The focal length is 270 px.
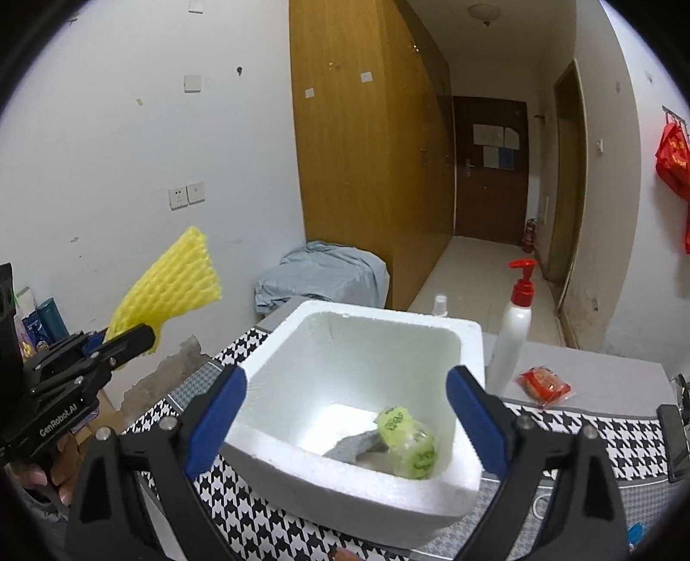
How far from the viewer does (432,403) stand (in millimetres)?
240

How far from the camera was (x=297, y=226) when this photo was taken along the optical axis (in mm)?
1591

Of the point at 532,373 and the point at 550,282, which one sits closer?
the point at 532,373

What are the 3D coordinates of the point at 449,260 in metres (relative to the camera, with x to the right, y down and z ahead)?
(1.148, -0.374, 2.767)

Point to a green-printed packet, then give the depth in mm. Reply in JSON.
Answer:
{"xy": [408, 442], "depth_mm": 188}

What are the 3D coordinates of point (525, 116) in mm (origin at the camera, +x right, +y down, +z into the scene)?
(2344, -2302, 2244)

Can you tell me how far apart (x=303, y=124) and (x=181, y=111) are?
2.475 ft

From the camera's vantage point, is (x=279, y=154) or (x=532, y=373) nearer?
(x=532, y=373)

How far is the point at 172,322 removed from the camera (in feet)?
3.190

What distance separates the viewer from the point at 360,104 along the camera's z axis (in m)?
1.110

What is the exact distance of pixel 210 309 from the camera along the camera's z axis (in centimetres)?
114.7

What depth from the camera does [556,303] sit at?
1.766 m

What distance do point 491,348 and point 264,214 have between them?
127.1cm

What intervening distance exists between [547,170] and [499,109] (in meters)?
1.095

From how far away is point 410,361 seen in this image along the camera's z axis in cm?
24.6

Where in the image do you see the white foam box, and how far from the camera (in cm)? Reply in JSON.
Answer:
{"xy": [345, 496], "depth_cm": 10.4}

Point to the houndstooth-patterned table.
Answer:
[606,433]

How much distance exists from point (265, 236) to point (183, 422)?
1408 millimetres

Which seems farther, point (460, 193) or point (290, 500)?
point (460, 193)

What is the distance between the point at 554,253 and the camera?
2.018 m

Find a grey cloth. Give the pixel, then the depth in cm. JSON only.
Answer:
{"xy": [356, 447], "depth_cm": 21.4}
